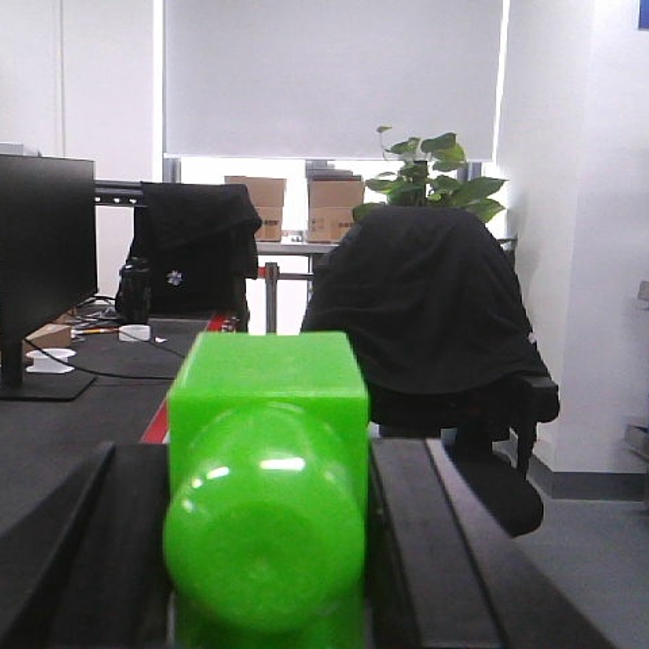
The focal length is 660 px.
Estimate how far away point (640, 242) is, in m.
2.324
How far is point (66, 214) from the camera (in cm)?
133.6
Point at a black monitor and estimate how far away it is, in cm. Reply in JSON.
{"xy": [41, 271], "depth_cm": 120.6}
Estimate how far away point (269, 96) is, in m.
3.005
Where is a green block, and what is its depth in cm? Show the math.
Pixel: (267, 392)
Endpoints: (169, 490), (367, 490)
Size in the image = 367 - 169 = 198 px
Real size ≈ 2.7 cm
Distance = focal length × real size / size in the image = 660 × 2.7 / 198 = 9.0 cm
